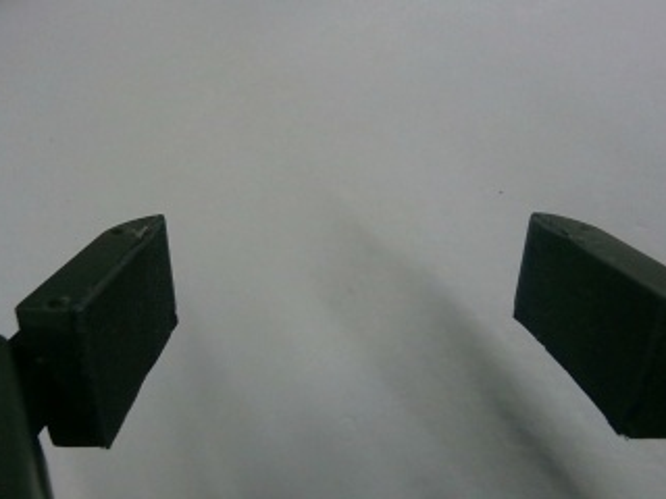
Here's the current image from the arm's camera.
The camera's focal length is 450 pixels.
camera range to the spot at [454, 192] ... 6.1 in
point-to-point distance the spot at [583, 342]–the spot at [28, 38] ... 12.7 in
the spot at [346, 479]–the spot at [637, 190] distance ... 4.8 in
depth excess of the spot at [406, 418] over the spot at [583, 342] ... 1.7 in
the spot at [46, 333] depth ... 2.5 in
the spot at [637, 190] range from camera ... 5.6 in
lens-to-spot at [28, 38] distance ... 10.3 in
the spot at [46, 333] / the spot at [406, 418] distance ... 3.8 in
